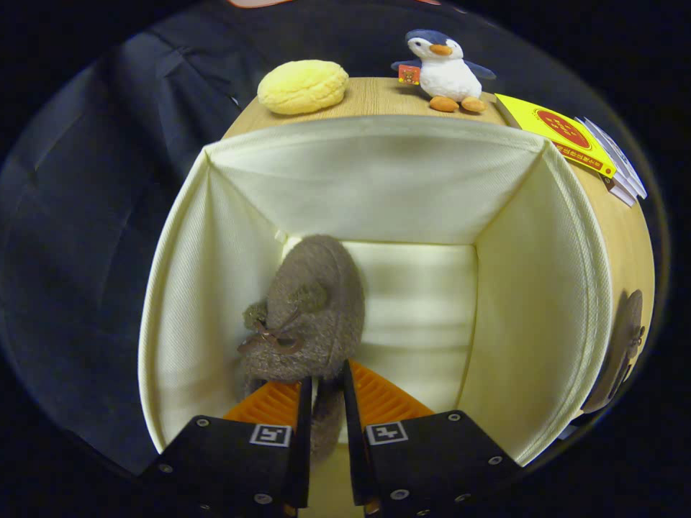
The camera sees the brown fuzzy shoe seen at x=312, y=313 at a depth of 0.150 m.
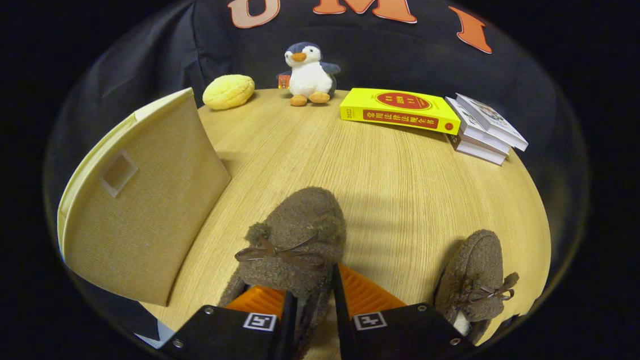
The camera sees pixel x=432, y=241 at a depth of 0.196 m.
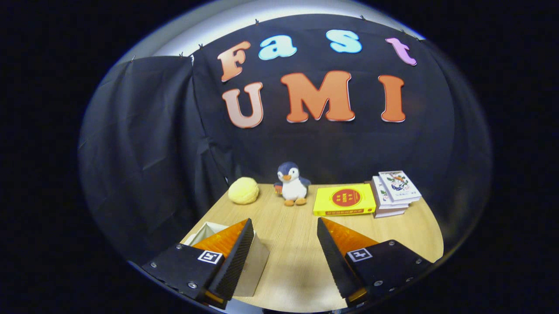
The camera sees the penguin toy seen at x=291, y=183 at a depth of 0.661 m.
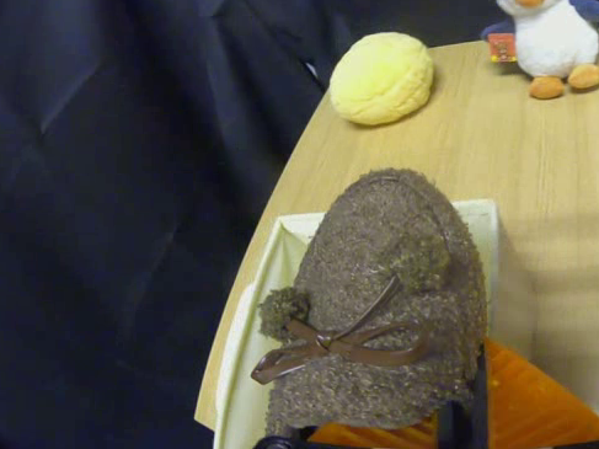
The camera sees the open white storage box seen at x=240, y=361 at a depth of 0.308 m.
